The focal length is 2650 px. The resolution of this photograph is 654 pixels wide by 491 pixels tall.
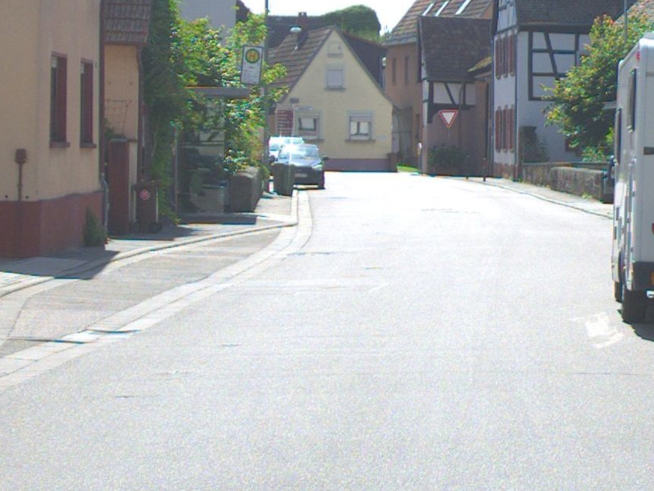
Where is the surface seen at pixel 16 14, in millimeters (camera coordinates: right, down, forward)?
(-4332, -3206, 37211)

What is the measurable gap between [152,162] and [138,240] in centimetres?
418

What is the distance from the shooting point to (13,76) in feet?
122

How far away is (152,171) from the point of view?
47.9m

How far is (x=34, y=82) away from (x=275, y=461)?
24139 mm

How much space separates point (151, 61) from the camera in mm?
48599

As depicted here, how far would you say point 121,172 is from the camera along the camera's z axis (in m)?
43.7

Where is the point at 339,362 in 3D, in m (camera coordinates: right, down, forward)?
(0.10, 0.90, 20.56)

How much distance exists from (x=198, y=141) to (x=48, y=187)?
714 inches

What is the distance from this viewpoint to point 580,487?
12.5 metres

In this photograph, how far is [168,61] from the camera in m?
48.7

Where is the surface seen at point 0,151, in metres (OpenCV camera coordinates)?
(-4.57, -1.31, 37.28)

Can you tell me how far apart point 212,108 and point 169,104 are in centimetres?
222

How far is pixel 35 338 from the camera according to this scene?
2429 centimetres

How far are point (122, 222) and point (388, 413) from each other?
26141 mm

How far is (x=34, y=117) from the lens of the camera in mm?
37286

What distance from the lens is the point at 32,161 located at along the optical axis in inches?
1470
